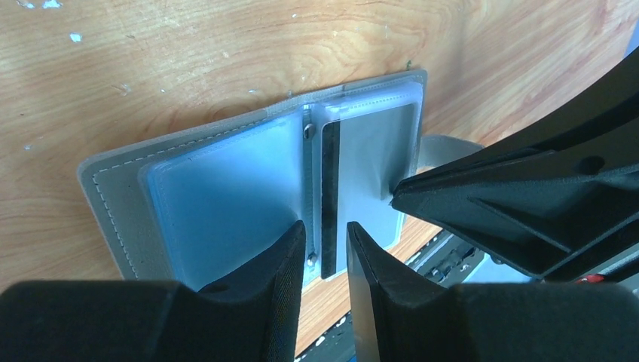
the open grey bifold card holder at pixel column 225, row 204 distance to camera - 11.6 centimeters.
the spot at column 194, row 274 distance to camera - 11.8 centimeters.
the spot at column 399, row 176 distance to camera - 17.4 centimeters.
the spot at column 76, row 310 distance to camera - 3.1 centimeters.
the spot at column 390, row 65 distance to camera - 15.8 centimeters.
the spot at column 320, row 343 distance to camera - 22.5 centimeters.
